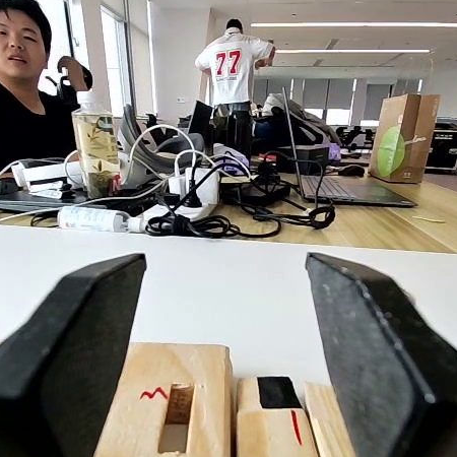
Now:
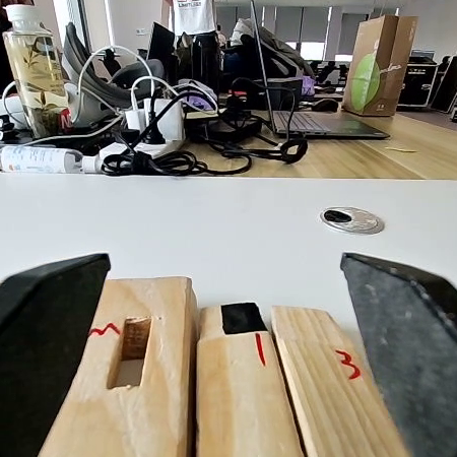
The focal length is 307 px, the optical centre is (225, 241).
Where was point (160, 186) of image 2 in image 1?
[197, 248]
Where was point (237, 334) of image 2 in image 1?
[273, 409]
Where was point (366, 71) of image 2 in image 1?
[391, 142]
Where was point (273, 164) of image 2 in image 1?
[302, 229]
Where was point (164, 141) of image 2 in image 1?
[200, 205]
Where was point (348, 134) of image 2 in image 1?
[375, 201]
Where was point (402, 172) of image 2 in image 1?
[430, 242]
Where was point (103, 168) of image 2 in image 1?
[146, 228]
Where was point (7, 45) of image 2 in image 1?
[75, 122]
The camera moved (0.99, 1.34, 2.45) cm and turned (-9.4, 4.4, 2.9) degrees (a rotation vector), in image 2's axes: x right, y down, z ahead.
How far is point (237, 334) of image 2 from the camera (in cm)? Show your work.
Match in image 1: (273, 409)
Lens distortion: small
Without the rotation = (273, 409) rotated by (9.4, -4.4, -2.9) degrees = (253, 345)
Shift in x = 253 - 237 = 16 px
Pixels from centre = 253 - 225 = 28 px
Depth = (focal length * move right - pixels from centre * move ahead) / shift = (307 * 0.99 - 28 * 2.45) / 16 = (303.93 - 68.6) / 16 = 235.33 / 16 = 14.7 cm
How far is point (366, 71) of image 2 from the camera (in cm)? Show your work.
Match in image 1: (391, 142)
Lens distortion: small
Without the rotation = (391, 142) rotated by (9.4, -4.4, -2.9) degrees = (366, 80)
Shift in y = 80 - 71 = 9 px, too small to triangulate
Estimated depth: about 98.3 cm
